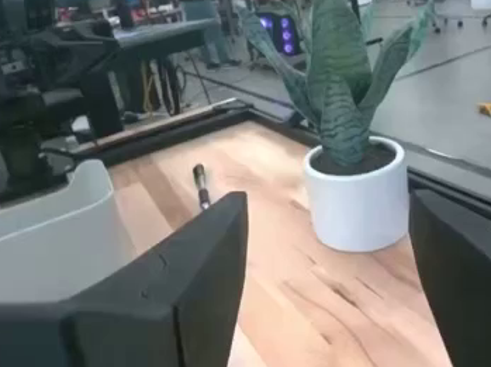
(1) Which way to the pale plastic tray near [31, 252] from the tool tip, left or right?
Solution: left
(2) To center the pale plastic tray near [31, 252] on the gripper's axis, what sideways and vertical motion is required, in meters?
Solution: left by 0.238, down by 0.192
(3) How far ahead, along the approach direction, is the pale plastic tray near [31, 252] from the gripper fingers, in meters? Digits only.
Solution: 0.247
